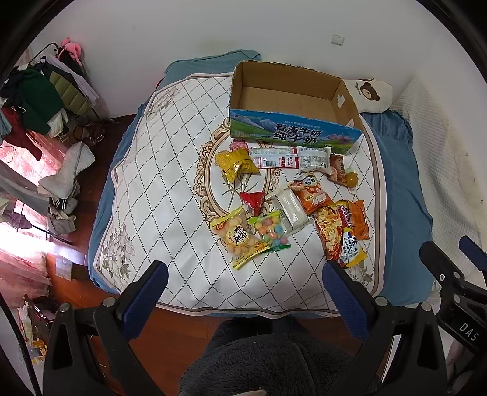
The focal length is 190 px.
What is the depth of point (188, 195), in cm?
40.9
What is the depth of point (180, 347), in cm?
92.3
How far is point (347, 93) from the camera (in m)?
0.422
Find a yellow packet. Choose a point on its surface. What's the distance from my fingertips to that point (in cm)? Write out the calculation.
Where the fingertips would meet: at (243, 254), depth: about 13.1 cm
Yellow packet: at (234, 162), depth: about 39.5 cm
Ahead = object depth - fingertip depth = 39.5 - 13.1 = 26.4 cm
Right of the fingertips: about -2.1 cm
Down from the fingertips: about -12.7 cm
Total distance = sqrt(ahead^2 + right^2 + down^2) = sqrt(26.4^2 + (-2.1)^2 + (-12.7)^2) = 29.4 cm
